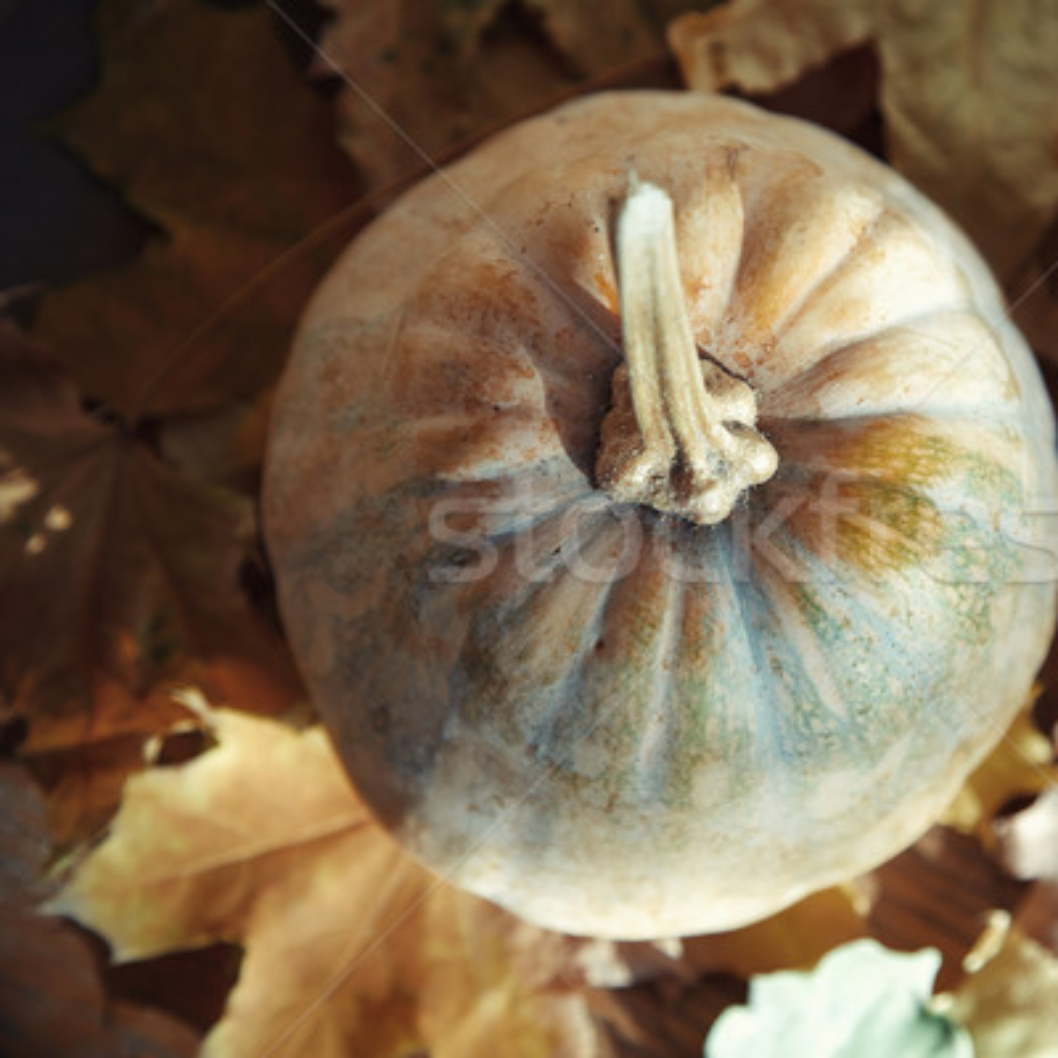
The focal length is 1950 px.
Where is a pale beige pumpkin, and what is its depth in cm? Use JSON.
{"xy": [622, 546], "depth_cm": 42.0}
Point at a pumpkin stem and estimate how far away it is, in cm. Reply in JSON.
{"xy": [670, 387], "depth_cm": 38.6}
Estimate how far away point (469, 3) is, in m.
0.52
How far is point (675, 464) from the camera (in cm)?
40.6
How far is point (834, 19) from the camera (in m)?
0.53
